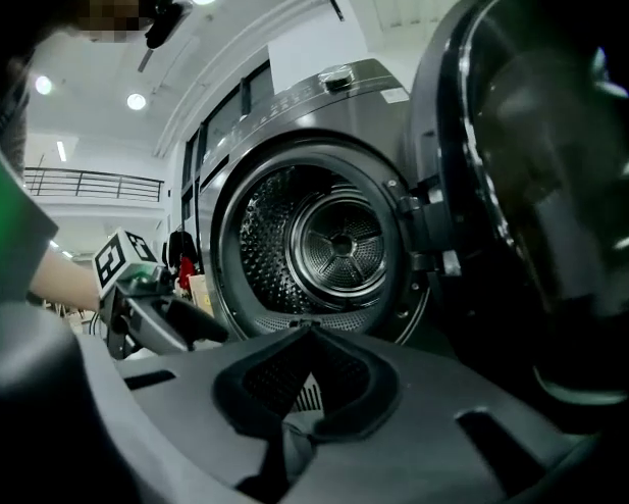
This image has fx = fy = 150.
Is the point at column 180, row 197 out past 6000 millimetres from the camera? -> No.
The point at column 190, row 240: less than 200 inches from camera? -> Yes.
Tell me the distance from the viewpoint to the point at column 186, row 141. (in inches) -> 122.0 inches.
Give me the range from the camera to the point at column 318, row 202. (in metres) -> 0.718 metres.
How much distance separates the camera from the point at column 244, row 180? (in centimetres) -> 31.1 centimetres.
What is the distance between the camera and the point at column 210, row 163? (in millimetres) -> 363 millimetres.
